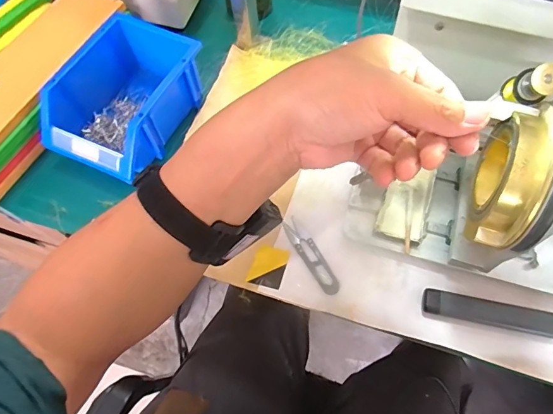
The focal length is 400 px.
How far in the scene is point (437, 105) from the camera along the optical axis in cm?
22.7

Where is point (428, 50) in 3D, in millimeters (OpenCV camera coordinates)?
(155, -158, 404)

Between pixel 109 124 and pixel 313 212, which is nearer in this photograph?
pixel 313 212

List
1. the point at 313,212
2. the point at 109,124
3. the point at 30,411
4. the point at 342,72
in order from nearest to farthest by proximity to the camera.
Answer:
the point at 342,72 → the point at 30,411 → the point at 313,212 → the point at 109,124

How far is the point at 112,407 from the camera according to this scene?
0.48m

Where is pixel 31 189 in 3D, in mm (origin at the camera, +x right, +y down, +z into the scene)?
(-291, -19, 512)

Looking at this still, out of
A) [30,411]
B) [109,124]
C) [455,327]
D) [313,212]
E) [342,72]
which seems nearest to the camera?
[342,72]

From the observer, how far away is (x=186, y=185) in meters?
0.26

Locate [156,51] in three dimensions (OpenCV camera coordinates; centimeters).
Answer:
(-16.0, -20.9, 57.8)

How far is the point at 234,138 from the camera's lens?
244 mm

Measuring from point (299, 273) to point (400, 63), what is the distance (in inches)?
10.14

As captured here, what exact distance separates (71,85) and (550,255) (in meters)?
0.59

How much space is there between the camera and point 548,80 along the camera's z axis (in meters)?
0.28

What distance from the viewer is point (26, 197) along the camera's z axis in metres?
0.50

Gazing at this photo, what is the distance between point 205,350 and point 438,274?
1.218 ft

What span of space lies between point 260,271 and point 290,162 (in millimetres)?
214

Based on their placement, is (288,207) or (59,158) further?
(59,158)

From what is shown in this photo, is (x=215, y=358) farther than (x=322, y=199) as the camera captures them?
Yes

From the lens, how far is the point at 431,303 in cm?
40.6

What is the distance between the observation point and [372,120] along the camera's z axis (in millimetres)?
225

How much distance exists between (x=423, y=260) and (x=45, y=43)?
1.813 feet

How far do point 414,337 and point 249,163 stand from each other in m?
0.27

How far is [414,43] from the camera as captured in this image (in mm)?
403
